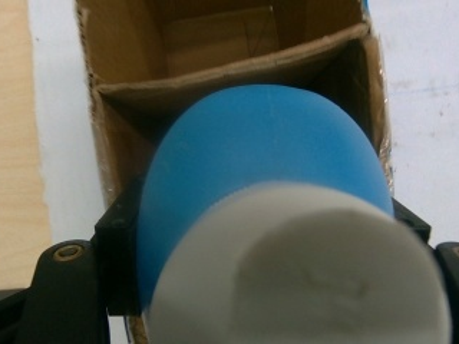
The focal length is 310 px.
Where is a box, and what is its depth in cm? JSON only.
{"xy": [172, 49], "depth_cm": 26.7}
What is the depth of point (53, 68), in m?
0.284
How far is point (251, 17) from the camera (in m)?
0.262
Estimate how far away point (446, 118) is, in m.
0.258
